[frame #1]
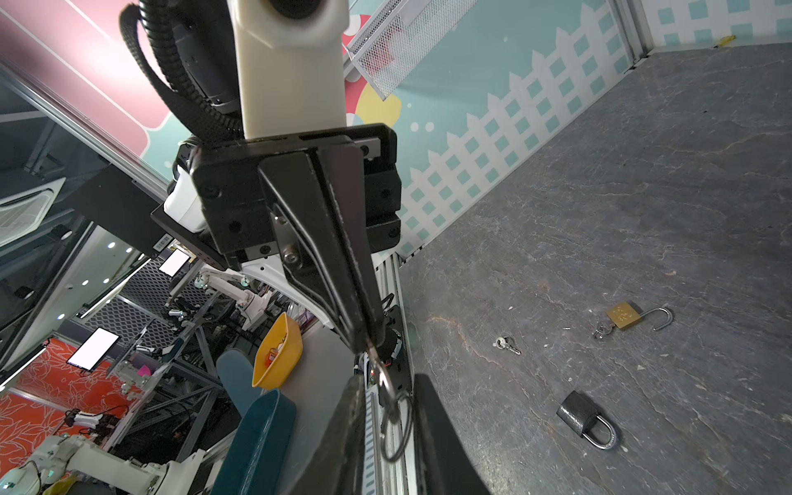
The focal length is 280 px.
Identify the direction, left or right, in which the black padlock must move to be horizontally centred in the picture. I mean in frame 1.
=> left
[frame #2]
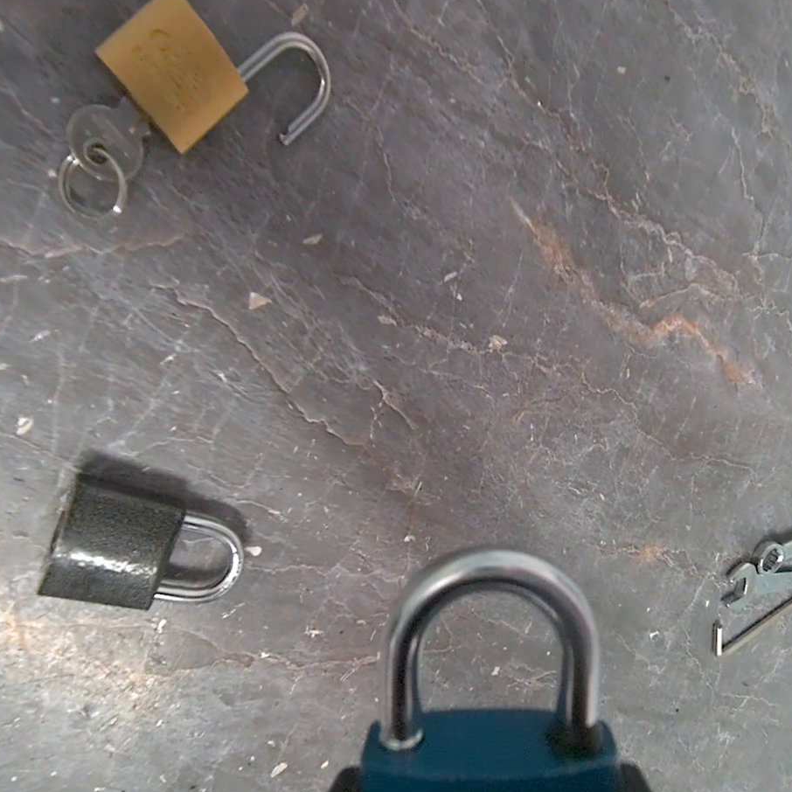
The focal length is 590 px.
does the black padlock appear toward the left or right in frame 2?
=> left
